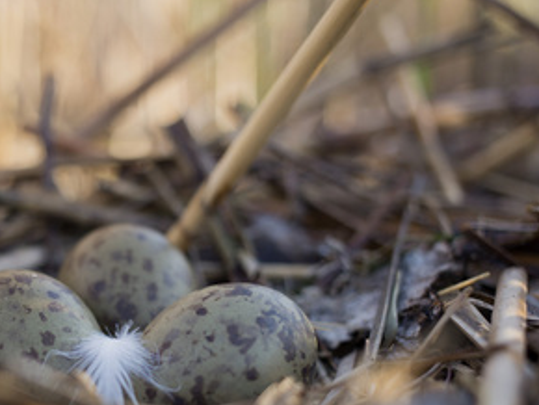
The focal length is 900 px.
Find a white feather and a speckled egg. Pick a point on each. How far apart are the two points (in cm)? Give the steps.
White feather: at (114, 365), depth ≈ 23.1 cm
Speckled egg: at (227, 346), depth ≈ 22.9 cm
Difference across the image ≈ 2.9 cm
Depth difference = 23.1 − 22.9 = 0.2 cm
Straight-line distance = √(difference across the image² + depth difference²) = √(2.9² + 0.2²) = 2.9 cm
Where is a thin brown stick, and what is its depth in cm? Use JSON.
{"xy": [422, 116], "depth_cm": 42.2}
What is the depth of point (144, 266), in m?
0.28
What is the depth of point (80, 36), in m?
0.55
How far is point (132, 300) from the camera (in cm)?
27.2
